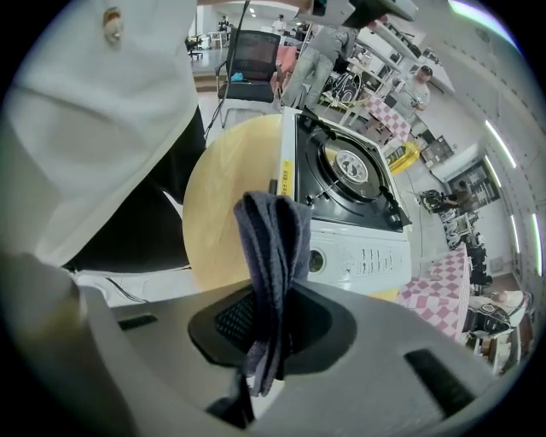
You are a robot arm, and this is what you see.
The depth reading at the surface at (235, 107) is 4.5 feet.
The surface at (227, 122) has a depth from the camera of 4.1 feet.
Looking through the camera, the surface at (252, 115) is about 4.5 feet away.
